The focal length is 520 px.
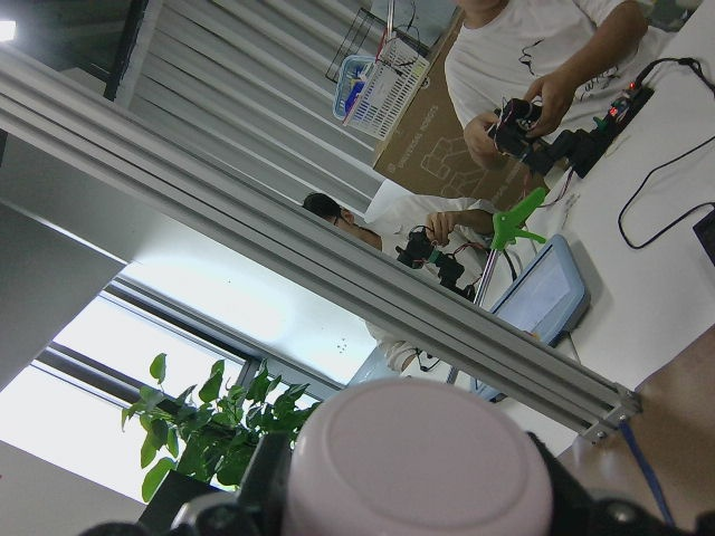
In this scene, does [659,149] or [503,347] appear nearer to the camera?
[503,347]

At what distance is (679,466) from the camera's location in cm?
46.3

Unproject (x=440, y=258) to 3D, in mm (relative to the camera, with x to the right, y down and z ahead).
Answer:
(198, -23, 1270)

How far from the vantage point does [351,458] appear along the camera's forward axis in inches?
4.45

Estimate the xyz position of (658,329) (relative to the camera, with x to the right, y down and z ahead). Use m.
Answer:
(0.385, 0.080, 0.669)

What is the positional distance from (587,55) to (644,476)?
1.05 m

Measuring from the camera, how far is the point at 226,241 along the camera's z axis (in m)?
0.48

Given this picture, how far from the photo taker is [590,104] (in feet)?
4.40

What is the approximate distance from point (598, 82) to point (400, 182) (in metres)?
1.31

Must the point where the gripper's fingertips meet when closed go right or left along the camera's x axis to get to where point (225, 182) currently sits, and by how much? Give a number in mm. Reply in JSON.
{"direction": "left", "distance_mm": 130}

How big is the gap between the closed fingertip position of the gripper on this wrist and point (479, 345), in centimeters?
36.6

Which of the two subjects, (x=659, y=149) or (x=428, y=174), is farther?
(x=428, y=174)

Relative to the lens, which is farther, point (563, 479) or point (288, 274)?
point (288, 274)

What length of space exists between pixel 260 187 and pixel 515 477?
1.304 feet

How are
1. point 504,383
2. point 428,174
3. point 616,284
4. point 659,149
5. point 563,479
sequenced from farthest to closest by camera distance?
point 428,174 → point 659,149 → point 616,284 → point 504,383 → point 563,479

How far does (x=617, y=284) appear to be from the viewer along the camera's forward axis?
2.597 feet

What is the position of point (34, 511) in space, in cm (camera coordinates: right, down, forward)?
(-145.1, 108.8, 229.4)

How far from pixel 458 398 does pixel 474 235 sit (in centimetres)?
130.6

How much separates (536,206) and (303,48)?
2.53 m

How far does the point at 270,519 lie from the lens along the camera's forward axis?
0.393ft

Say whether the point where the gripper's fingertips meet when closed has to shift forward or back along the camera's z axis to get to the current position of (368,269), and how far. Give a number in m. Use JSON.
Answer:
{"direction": "forward", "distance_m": 0.324}

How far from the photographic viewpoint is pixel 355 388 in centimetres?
13.5

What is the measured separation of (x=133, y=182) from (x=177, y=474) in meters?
0.67

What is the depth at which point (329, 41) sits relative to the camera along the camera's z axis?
315.0 cm

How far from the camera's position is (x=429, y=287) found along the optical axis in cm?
49.8

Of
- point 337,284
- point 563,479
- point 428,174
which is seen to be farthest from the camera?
point 428,174

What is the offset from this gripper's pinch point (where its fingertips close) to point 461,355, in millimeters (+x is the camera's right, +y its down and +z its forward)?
(90, 30, 360)
